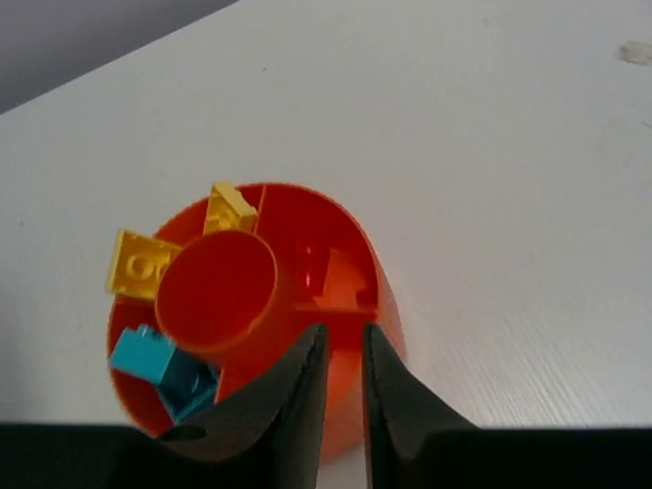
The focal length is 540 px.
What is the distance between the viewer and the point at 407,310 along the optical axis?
13.77 inches

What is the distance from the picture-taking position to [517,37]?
435 mm

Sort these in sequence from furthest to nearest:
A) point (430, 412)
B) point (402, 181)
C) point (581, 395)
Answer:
point (402, 181) → point (581, 395) → point (430, 412)

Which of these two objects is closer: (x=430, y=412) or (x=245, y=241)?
(x=430, y=412)

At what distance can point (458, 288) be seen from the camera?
34.7cm

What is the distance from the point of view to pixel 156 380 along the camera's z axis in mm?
263

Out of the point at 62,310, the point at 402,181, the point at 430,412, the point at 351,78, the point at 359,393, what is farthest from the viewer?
the point at 351,78

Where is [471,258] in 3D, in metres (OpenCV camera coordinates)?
(0.098, 0.009, 0.354)

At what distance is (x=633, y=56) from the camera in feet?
1.290

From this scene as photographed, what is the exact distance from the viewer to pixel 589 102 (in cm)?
38.6

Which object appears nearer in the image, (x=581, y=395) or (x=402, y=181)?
(x=581, y=395)

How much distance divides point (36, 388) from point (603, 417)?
39.2 centimetres

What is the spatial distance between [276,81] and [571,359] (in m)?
0.340

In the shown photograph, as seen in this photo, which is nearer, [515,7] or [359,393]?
[359,393]

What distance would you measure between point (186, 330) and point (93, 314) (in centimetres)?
19.1

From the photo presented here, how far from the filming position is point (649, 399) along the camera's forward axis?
28.1cm

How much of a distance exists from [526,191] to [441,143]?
77 millimetres

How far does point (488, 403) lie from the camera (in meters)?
0.306

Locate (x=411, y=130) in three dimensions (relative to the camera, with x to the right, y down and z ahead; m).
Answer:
(0.067, -0.088, 0.421)

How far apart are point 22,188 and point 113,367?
1.064 ft

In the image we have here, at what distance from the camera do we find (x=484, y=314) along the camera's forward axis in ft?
1.094

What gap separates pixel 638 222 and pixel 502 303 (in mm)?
104

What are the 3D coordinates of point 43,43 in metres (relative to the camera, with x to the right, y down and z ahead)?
(-0.286, -0.204, 0.577)
